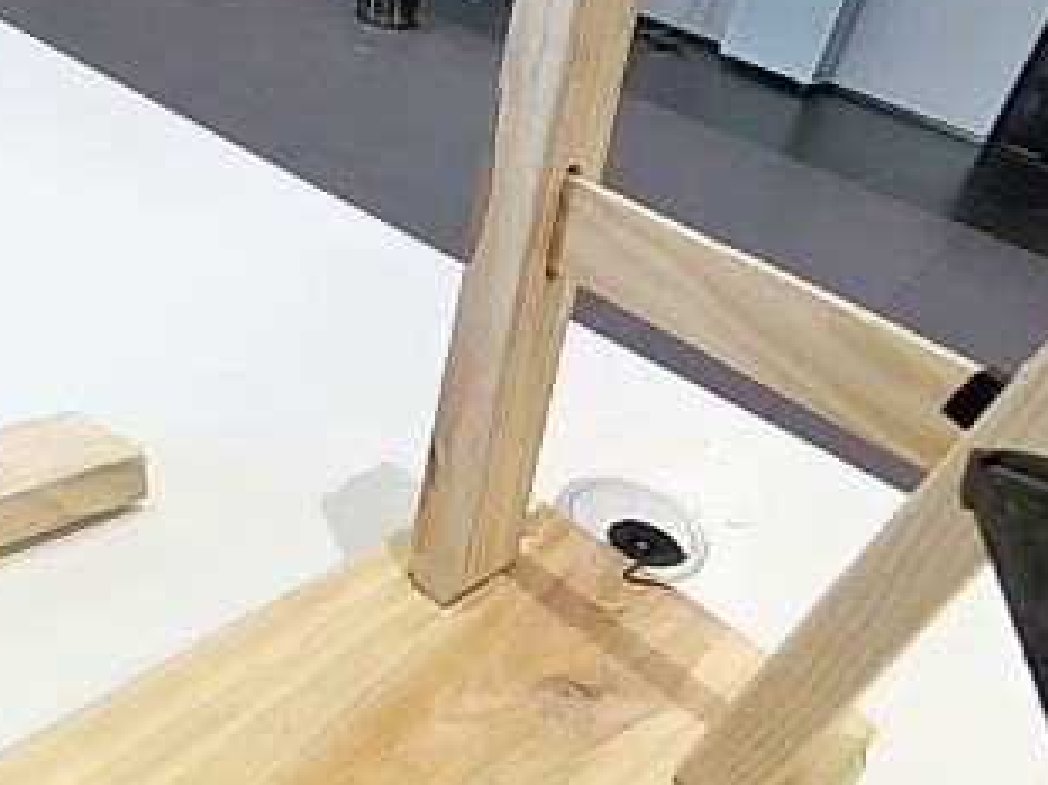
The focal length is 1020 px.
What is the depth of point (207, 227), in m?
0.521
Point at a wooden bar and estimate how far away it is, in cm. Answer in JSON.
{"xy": [783, 331], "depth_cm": 23.7}
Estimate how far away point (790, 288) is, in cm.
23.4
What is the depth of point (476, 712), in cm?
25.9
